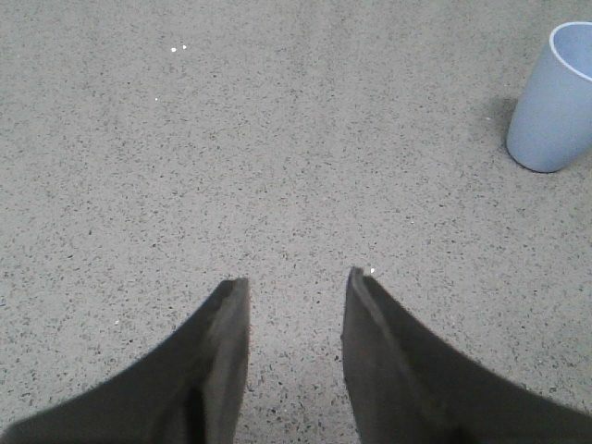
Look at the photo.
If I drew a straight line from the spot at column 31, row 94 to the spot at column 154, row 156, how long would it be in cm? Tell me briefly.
I'd say 14.1 cm.
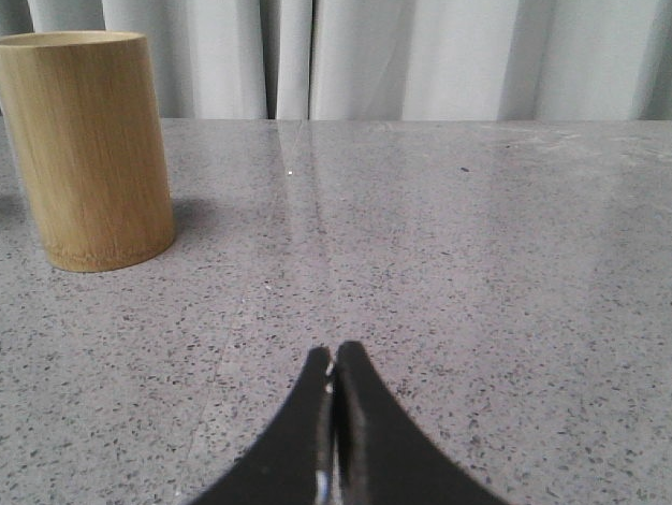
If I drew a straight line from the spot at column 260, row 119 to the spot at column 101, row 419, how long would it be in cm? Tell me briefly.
I'd say 50.7 cm.
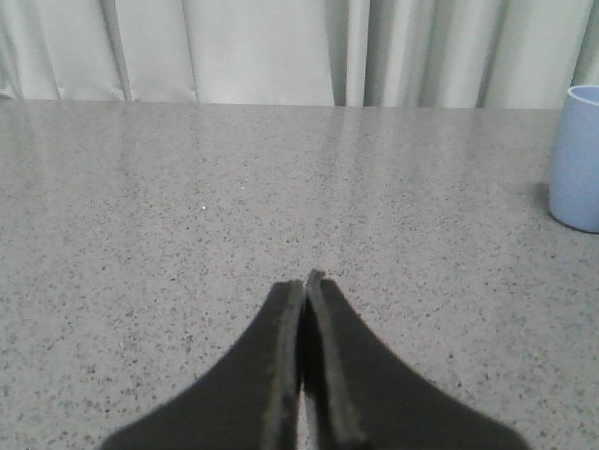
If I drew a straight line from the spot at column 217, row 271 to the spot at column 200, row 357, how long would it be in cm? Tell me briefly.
I'd say 7.7 cm.
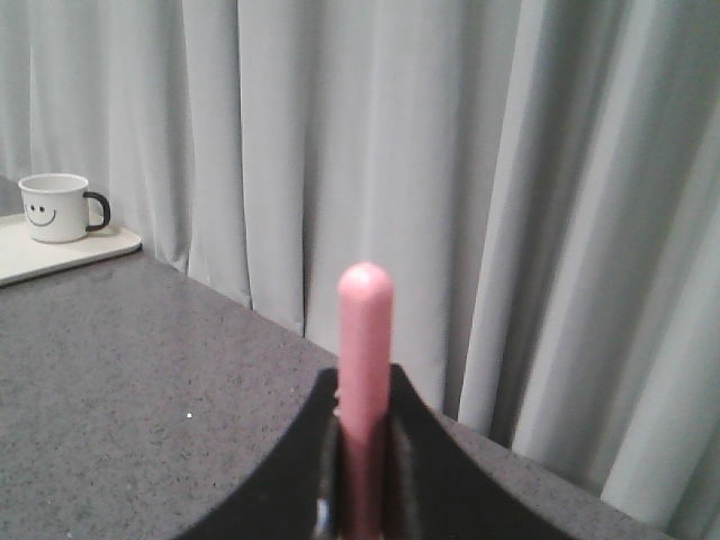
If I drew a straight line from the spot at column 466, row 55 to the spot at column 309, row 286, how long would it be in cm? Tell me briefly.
I'd say 31.9 cm.
